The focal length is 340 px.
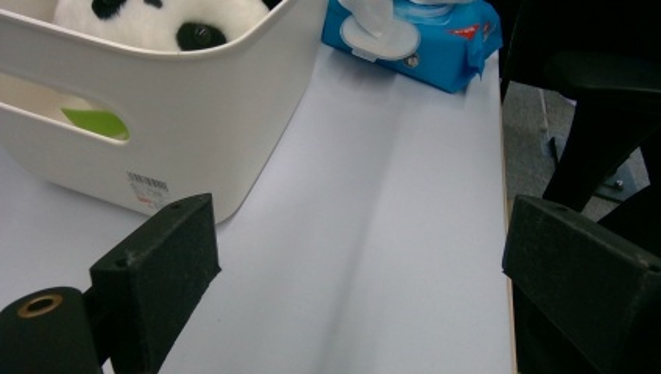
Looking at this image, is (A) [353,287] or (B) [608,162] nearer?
(A) [353,287]

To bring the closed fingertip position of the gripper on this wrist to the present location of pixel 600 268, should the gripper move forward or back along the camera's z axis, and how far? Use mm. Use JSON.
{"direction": "back", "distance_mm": 46}

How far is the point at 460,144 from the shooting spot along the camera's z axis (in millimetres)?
341

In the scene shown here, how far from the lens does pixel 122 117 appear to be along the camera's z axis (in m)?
0.162

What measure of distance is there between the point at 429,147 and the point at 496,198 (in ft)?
0.256

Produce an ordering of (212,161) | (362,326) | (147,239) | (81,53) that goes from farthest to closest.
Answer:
(362,326) > (212,161) > (81,53) > (147,239)

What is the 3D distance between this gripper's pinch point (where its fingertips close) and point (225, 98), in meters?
0.093

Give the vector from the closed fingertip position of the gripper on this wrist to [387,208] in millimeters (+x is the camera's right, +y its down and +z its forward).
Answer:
(37, 10, 167)

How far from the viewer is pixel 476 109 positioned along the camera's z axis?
0.381m

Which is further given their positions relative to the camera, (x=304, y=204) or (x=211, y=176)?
(x=304, y=204)

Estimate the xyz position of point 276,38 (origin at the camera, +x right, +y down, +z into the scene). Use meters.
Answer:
(-0.032, -0.087, 0.197)

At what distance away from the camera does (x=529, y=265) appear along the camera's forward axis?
87mm

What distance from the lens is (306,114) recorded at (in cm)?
34.8

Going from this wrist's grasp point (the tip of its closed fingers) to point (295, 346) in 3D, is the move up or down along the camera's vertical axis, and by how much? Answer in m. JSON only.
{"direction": "down", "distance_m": 0.090}

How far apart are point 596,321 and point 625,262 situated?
14 mm

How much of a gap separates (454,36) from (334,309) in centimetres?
30.5

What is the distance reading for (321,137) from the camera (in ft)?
1.074

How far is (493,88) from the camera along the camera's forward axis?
41.5 cm

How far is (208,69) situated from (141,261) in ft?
0.347

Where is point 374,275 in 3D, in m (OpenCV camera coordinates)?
(0.031, 0.062, 0.240)

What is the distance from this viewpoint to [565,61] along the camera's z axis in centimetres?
42.5

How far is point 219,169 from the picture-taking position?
0.644ft

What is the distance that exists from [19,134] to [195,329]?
15.6cm

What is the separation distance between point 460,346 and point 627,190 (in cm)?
148.4

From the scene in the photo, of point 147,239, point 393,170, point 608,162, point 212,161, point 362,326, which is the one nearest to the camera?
point 147,239

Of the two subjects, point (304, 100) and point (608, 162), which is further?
point (608, 162)

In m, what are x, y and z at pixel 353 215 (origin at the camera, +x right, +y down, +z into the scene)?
(0.018, 0.023, 0.272)
